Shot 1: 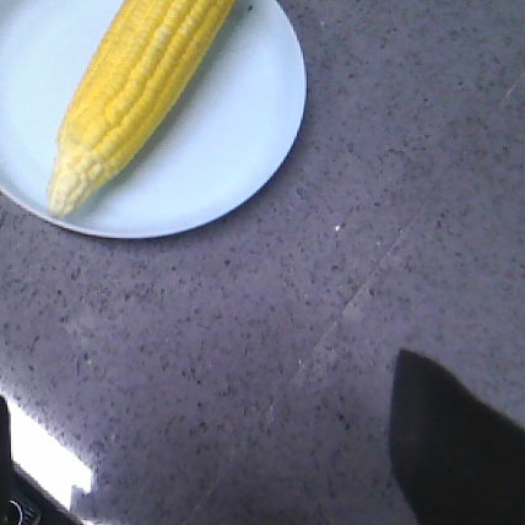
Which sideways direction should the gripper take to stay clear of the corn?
Right.
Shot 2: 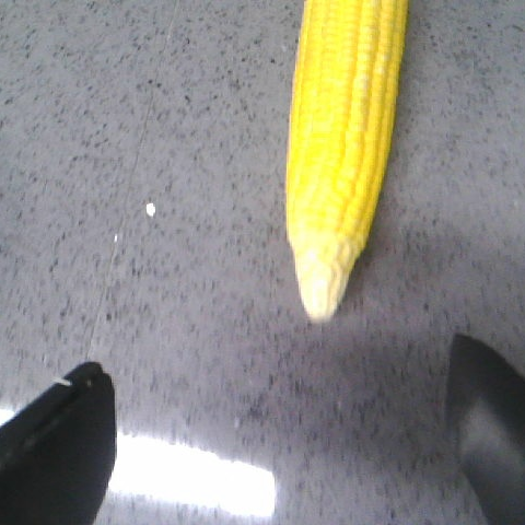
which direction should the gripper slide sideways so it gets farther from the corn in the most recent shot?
Left.
